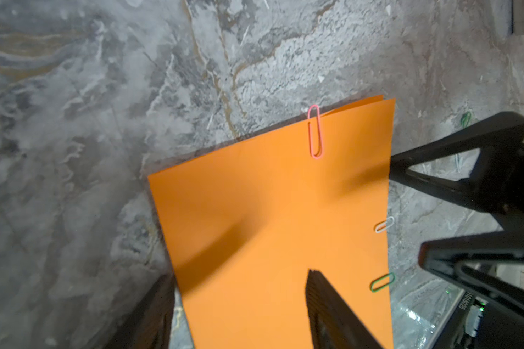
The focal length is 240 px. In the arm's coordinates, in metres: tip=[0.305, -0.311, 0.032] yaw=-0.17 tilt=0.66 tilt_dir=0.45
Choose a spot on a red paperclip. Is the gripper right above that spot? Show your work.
Red paperclip: at (316, 156)
Going straight down, the gripper lands at: (224, 264)
Offset right in the image ~ 0.056 m
Offset up in the image ~ 0.042 m
Image right, in the arm's axes = (cos(yaw), sin(yaw)) = (cos(-0.17), sin(-0.17)) = (0.986, -0.169)
Image up, in the arm's axes = (-sin(yaw), cos(yaw)) = (0.169, 0.986)
Move = offset right * image right + offset up * image up = 0.056 * (0.986, -0.169) + 0.042 * (0.169, 0.986) = (0.062, 0.032) m
Target = tip + move = (0.305, -0.311) + (0.062, 0.032) = (0.367, -0.279) m
Length of the move = sqrt(0.062**2 + 0.032**2) = 0.070 m
Lined up (within 0.02 m)? 0.070 >= 0.02, so no
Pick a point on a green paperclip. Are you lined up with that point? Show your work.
Green paperclip: at (392, 276)
Going straight down, the gripper lands at: (224, 264)
Offset right in the image ~ 0.160 m
Offset up in the image ~ -0.062 m
Image right, in the arm's axes = (cos(yaw), sin(yaw)) = (cos(-0.17), sin(-0.17)) = (0.986, -0.169)
Image up, in the arm's axes = (-sin(yaw), cos(yaw)) = (0.169, 0.986)
Move = offset right * image right + offset up * image up = 0.160 * (0.986, -0.169) + (-0.062) * (0.169, 0.986) = (0.147, -0.088) m
Target = tip + move = (0.305, -0.311) + (0.147, -0.088) = (0.452, -0.399) m
Length of the move = sqrt(0.147**2 + (-0.088)**2) = 0.171 m
Lined up (within 0.02 m)? 0.171 >= 0.02, so no
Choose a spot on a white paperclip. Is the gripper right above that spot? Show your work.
White paperclip: at (385, 224)
Going straight down, the gripper lands at: (224, 264)
Offset right in the image ~ 0.134 m
Offset up in the image ~ -0.013 m (measured parallel to the ground, though from here the point appears above the landing spot)
Image right, in the arm's axes = (cos(yaw), sin(yaw)) = (cos(-0.17), sin(-0.17)) = (0.986, -0.169)
Image up, in the arm's axes = (-sin(yaw), cos(yaw)) = (0.169, 0.986)
Move = offset right * image right + offset up * image up = 0.134 * (0.986, -0.169) + (-0.013) * (0.169, 0.986) = (0.130, -0.035) m
Target = tip + move = (0.305, -0.311) + (0.130, -0.035) = (0.435, -0.346) m
Length of the move = sqrt(0.130**2 + (-0.035)**2) = 0.135 m
Lined up (within 0.02 m)? 0.135 >= 0.02, so no
